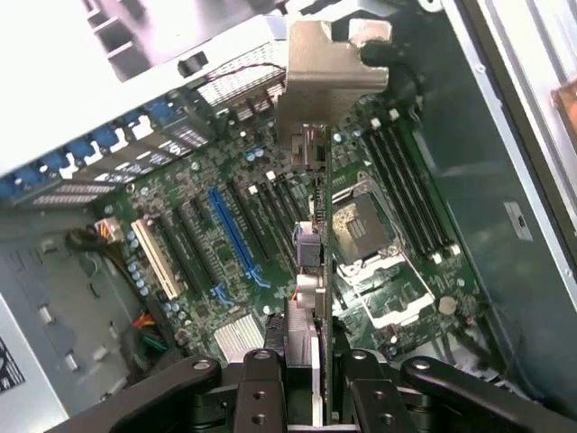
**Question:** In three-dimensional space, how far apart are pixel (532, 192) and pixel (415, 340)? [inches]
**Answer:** 8.4 inches

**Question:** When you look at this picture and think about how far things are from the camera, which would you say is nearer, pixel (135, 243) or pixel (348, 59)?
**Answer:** pixel (348, 59)

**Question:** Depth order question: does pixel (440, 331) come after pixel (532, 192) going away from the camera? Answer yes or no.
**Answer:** yes

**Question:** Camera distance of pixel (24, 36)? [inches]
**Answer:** 14.4 inches

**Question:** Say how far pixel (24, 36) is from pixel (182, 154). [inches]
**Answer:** 8.4 inches

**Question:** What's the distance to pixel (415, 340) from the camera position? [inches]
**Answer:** 14.7 inches

